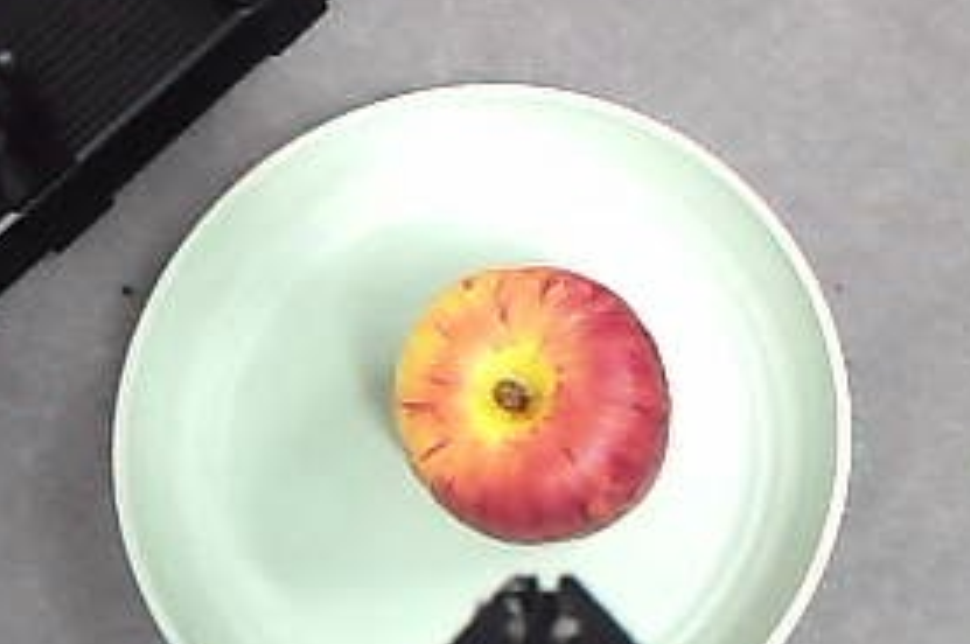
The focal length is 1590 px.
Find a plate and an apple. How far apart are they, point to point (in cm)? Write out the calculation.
Plate: pixel (309, 488), depth ~ 45.1 cm
Apple: pixel (530, 404), depth ~ 37.9 cm
Difference across the image ~ 6.9 cm
Depth difference = 45.1 - 37.9 = 7.2 cm
Distance = sqrt(difference across the image**2 + depth difference**2) = sqrt(6.9**2 + 7.2**2) = 10.0 cm
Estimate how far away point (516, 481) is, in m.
0.382
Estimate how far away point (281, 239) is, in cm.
46.3
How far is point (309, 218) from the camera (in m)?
0.464
